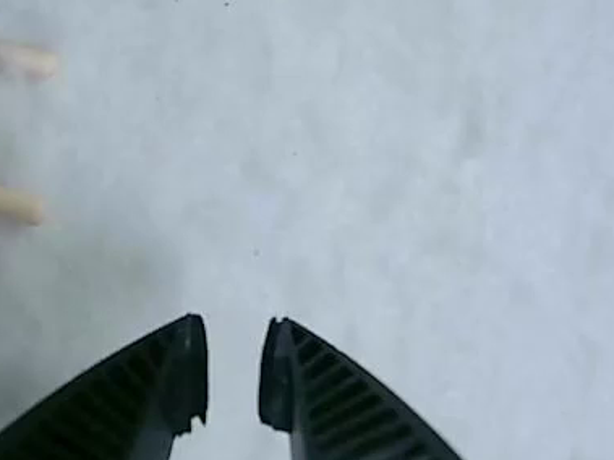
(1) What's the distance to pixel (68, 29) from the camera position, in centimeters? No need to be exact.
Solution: Estimated at 20 centimeters.
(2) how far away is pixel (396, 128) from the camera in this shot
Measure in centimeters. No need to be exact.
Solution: It's roughly 24 centimeters from the lens.
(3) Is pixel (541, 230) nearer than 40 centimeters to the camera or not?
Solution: Yes
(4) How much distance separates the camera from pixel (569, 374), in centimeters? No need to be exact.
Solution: Approximately 26 centimeters.
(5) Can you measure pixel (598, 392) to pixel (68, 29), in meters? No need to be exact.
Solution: Close to 0.21 meters.
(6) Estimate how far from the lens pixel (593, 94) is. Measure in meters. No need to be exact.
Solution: Maybe 0.28 meters.
